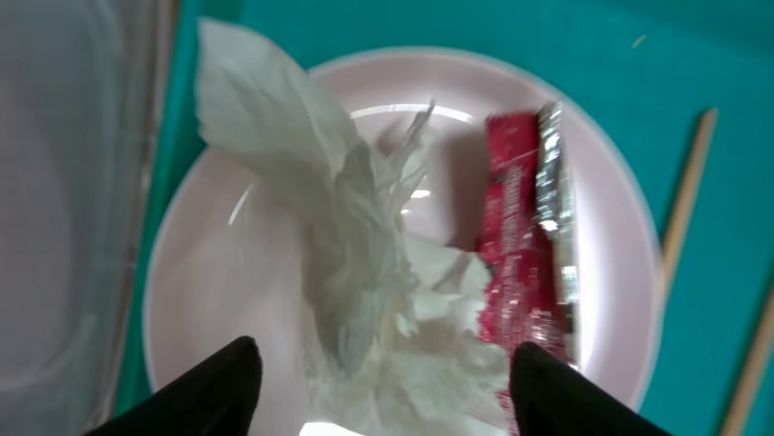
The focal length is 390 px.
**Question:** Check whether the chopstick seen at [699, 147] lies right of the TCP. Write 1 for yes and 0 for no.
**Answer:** 1

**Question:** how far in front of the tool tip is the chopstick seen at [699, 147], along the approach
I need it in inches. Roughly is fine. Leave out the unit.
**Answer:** 4

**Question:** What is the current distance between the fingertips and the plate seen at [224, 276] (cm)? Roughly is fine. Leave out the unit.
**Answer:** 8

